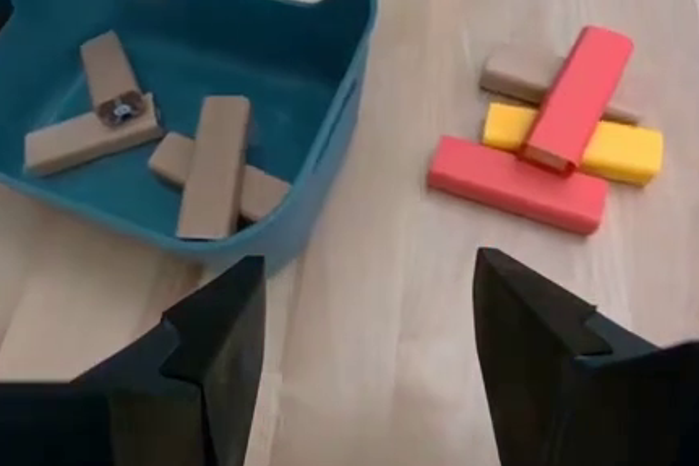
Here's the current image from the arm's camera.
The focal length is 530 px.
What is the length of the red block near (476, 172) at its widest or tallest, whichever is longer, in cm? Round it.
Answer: 7 centimeters
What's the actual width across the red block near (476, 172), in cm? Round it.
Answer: 2 centimeters
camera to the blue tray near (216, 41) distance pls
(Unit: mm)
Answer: 299 millimeters
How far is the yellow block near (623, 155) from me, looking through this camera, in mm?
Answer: 231 millimeters
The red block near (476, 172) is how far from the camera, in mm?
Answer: 239 millimeters
